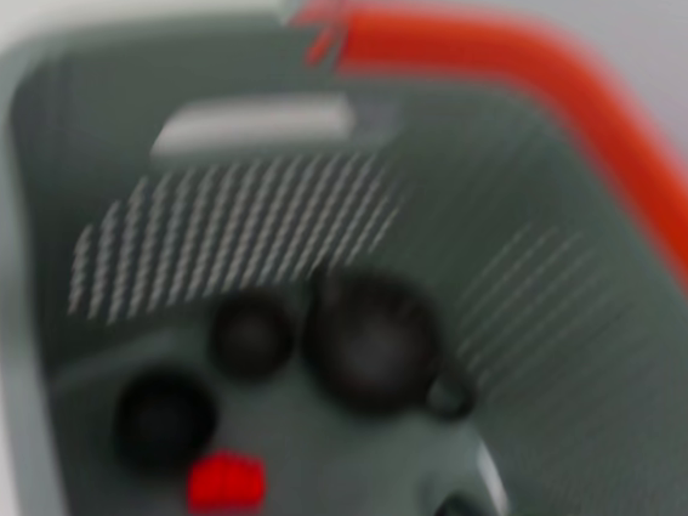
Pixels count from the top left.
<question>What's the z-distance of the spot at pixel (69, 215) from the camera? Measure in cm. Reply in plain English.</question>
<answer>The scene depth at the spot at pixel (69, 215) is 29.1 cm.</answer>
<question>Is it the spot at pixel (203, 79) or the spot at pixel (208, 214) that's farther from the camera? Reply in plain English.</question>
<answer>Of the spot at pixel (203, 79) and the spot at pixel (208, 214), the one farther from the camera is the spot at pixel (208, 214).</answer>
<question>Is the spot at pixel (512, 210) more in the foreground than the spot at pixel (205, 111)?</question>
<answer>no</answer>
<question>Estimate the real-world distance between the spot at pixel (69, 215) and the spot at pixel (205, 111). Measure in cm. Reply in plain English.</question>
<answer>Measured point to point, the spot at pixel (69, 215) and the spot at pixel (205, 111) are 6.7 cm apart.</answer>
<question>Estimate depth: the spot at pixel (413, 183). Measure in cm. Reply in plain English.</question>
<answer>The scene depth at the spot at pixel (413, 183) is 38.3 cm.</answer>
